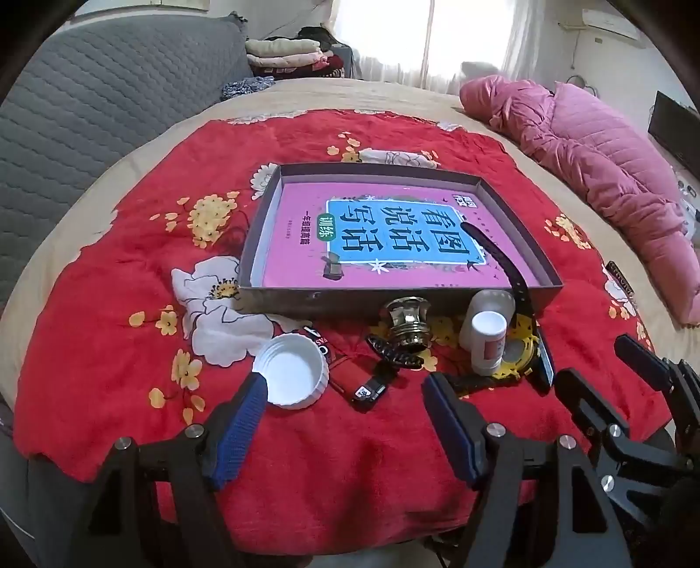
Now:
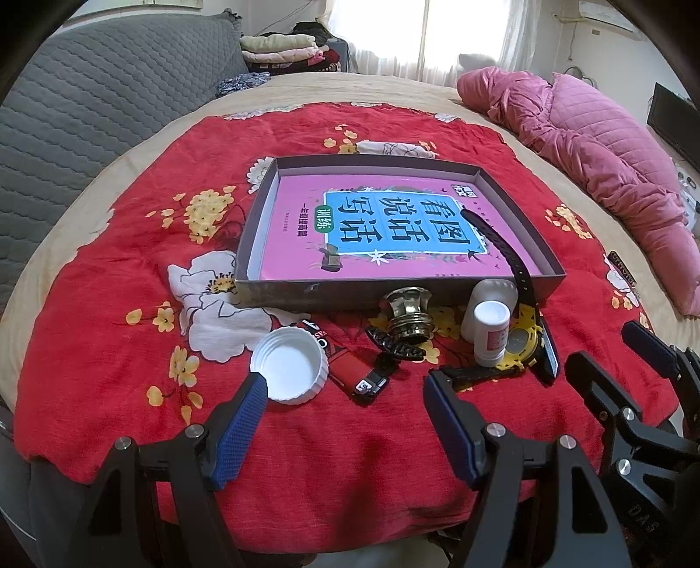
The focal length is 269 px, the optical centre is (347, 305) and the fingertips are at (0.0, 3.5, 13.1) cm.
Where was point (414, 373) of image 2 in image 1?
[412, 380]
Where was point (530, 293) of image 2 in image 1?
[527, 304]
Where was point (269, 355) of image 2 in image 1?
[271, 361]
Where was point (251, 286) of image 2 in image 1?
[254, 292]
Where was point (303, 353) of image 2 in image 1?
[304, 359]
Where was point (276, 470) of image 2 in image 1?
[276, 472]
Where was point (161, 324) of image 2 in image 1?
[164, 327]
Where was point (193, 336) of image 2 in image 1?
[196, 340]
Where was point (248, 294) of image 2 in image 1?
[251, 300]
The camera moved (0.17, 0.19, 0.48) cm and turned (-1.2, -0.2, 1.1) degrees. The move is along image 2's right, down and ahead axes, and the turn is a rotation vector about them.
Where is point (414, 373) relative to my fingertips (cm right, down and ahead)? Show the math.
In image 1: (412, 380)
Lens distortion: small
With the camera's turn undone = (412, 380) rotated by (1.2, 0.2, -1.1) degrees = (414, 373)
Parallax in x = 414 - 414 = 0 px, too small to triangulate
Estimated depth: about 18.2 cm
Right of the camera: about 4.8 cm
Down from the camera: about 4.8 cm
From the fingertips = (right, down, depth) - fingertips = (4.8, 4.8, 18.2) - (0.0, 3.5, 13.1) = (4.8, 1.3, 5.1) cm
Between the fingers? no
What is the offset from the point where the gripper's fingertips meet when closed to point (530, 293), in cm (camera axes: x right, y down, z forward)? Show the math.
In image 1: (527, 304)
Lens distortion: too large to triangulate
Estimated depth: about 17.7 cm
Right of the camera: about 14.5 cm
Down from the camera: about -1.0 cm
From the fingertips = (right, down, depth) - fingertips = (14.5, -1.0, 17.7) - (0.0, 3.5, 13.1) = (14.5, -4.5, 4.6) cm
Between the fingers? no
